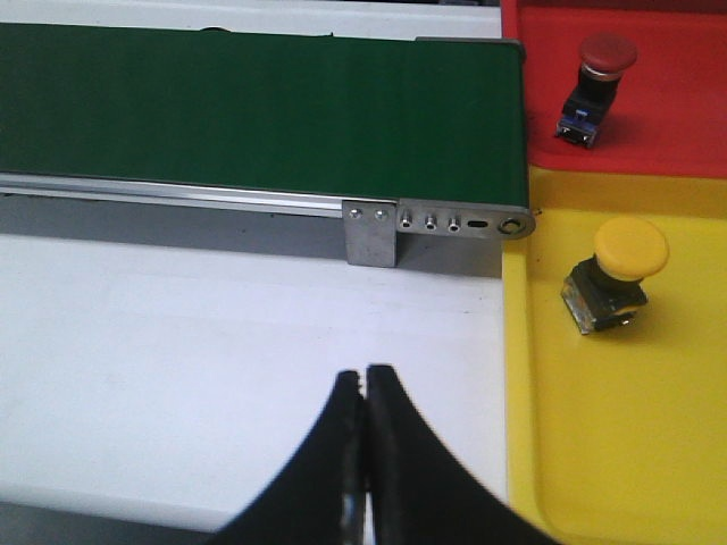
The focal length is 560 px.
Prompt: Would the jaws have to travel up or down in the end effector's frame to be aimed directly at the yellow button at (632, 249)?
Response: down

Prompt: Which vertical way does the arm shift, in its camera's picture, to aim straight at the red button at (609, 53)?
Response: up

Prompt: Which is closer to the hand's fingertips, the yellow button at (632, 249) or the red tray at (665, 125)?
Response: the yellow button

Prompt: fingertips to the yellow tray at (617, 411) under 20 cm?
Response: no

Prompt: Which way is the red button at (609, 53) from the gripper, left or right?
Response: right

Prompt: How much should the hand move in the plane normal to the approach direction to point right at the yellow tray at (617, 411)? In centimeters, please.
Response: right: 14.4 cm, down: 12.5 cm

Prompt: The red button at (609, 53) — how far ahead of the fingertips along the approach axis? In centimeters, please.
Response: 30.8 cm

